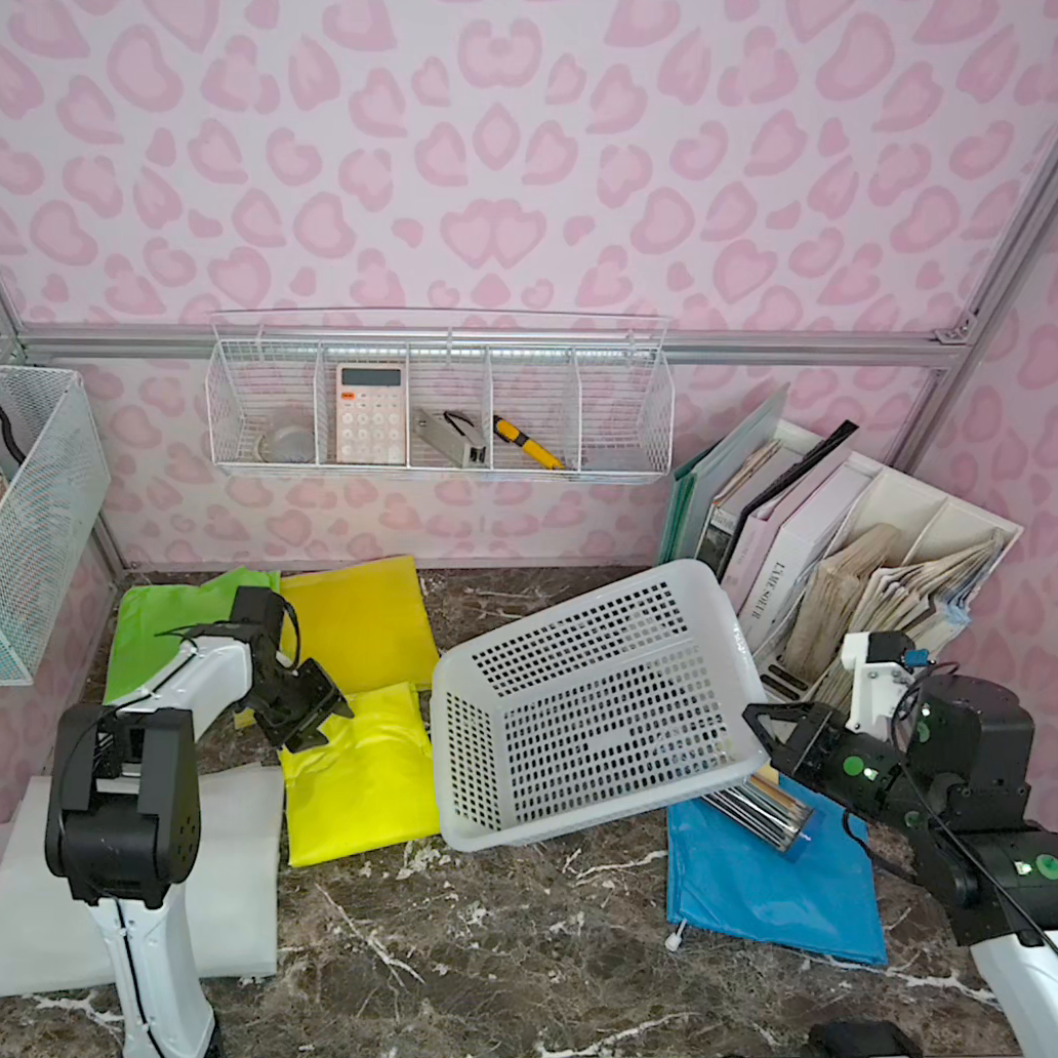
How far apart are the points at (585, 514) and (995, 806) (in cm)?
77.3
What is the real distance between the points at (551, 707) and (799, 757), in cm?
37.5
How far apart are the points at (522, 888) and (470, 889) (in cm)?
6.1
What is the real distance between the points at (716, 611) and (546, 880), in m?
0.372
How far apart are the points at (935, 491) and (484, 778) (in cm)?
64.8
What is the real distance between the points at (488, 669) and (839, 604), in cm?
44.9
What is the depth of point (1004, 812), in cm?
51.4
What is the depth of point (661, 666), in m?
0.904
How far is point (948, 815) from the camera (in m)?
0.515
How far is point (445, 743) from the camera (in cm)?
88.2
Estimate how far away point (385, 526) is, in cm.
121.5
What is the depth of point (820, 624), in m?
0.997
